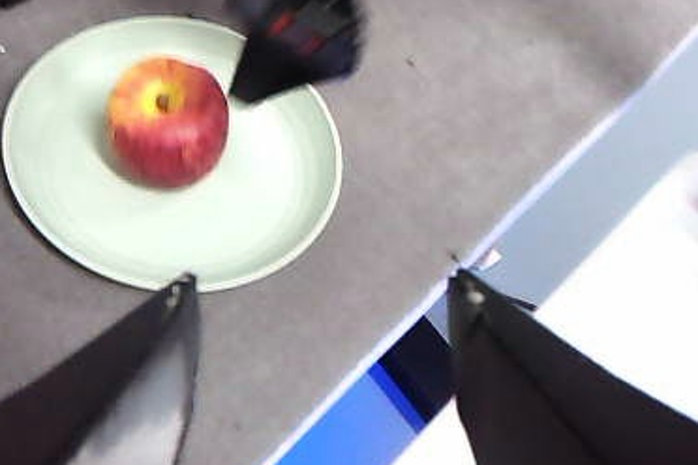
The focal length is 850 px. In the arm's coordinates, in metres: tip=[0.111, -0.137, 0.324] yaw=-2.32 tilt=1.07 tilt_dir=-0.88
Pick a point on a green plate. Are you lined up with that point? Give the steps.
Green plate: at (229, 229)
Where the gripper would land if lowered vertically: below the image
Error right in the image: about 0.016 m
Error up in the image: about 0.213 m
Image right, in the arm's axes = (cos(yaw), sin(yaw)) = (cos(-2.32), sin(-2.32)) = (-0.681, -0.732)
Image up, in the arm's axes = (-sin(yaw), cos(yaw)) = (0.732, -0.681)
Move = error right * image right + error up * image up = 0.016 * (-0.681, -0.732) + 0.213 * (0.732, -0.681) = (0.145, -0.157) m
Target = tip + move = (0.111, -0.137) + (0.145, -0.157) = (0.256, -0.294) m
Length of the move = sqrt(0.145^2 + (-0.157)^2) = 0.214 m
Lined up (within 0.02 m)? 0.214 >= 0.02, so no
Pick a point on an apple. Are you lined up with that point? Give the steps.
Apple: at (167, 107)
Where the gripper would land if lowered vertically: below the image
Error right in the image: about -0.030 m
Error up in the image: about 0.247 m
Image right, in the arm's axes = (cos(yaw), sin(yaw)) = (cos(-2.32), sin(-2.32)) = (-0.681, -0.732)
Image up, in the arm's axes = (-sin(yaw), cos(yaw)) = (0.732, -0.681)
Move = error right * image right + error up * image up = -0.030 * (-0.681, -0.732) + 0.247 * (0.732, -0.681) = (0.201, -0.146) m
Target = tip + move = (0.111, -0.137) + (0.201, -0.146) = (0.312, -0.283) m
Length of the move = sqrt(0.201^2 + (-0.146)^2) = 0.248 m
Lined up (within 0.02 m)? 0.248 >= 0.02, so no
